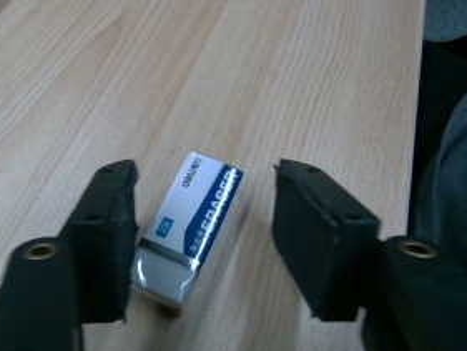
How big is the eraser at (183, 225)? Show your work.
True size ≈ 4.2 cm
Edges: (151, 296), (214, 160)
Apparent size = √((214 - 151)² + (296 - 160)²) = 150 px
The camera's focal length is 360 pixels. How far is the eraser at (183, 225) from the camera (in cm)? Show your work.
Distance = focal length · true size / apparent size = 360 · 4.2 / 150 = 10.1 cm
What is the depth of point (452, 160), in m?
0.175
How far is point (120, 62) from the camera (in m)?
0.142
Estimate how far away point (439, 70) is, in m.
0.250
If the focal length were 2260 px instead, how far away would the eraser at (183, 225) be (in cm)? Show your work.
Distance = focal length · true size / apparent size = 2260 · 4.2 / 150 = 63.3 cm
